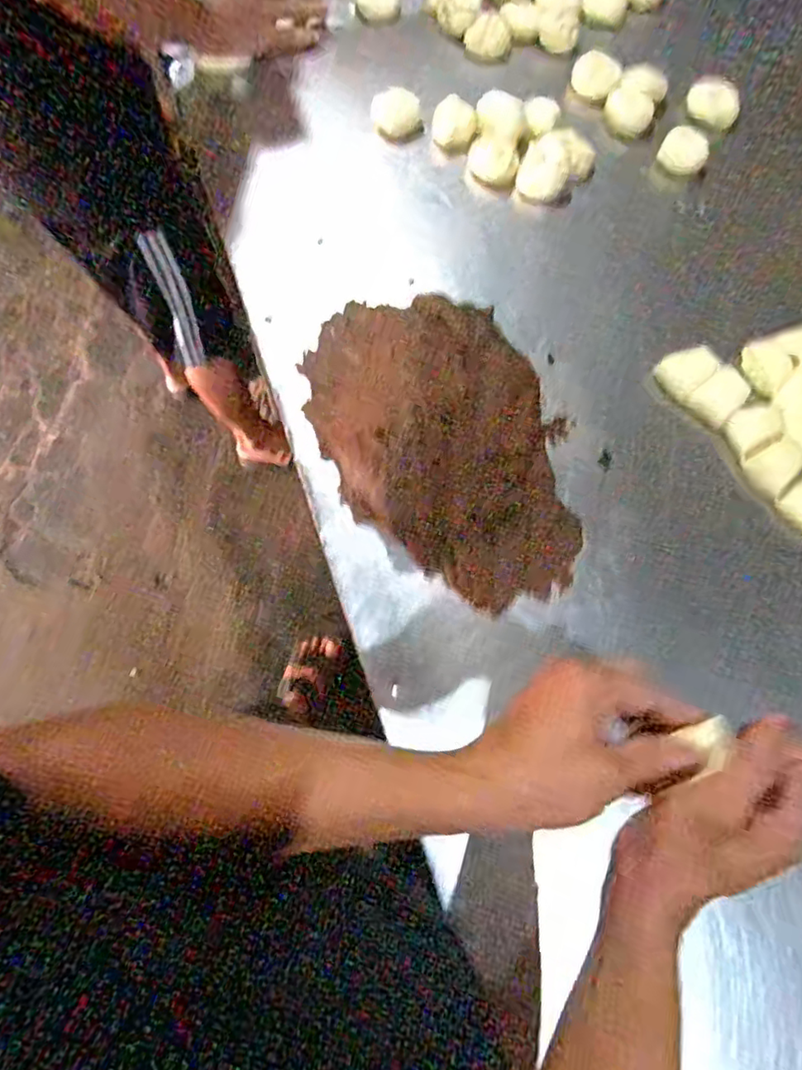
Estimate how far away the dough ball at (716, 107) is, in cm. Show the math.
Edge pixels: (714, 76), (714, 131)
Actual size ≈ 7.0 cm
Size in the image = 131 − 76 = 55 px
Focal length ≈ 620 px
Distance from the camera = focal length × actual size ÷ size in the image = 620 × 7.0 ÷ 55 = 78.9 cm
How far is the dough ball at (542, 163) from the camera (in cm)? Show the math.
Edge pixels: (548, 132), (548, 205)
Actual size ≈ 8.5 cm
Size in the image = 205 − 132 = 73 px
Distance from the camera = focal length × actual size ÷ size in the image = 620 × 8.5 ÷ 73 = 72.2 cm
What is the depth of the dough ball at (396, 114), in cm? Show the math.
Edge pixels: (395, 86), (395, 142)
Actual size ≈ 6.7 cm
Size in the image = 142 − 86 = 56 px
Distance from the camera = focal length × actual size ÷ size in the image = 620 × 6.7 ÷ 56 = 74.2 cm
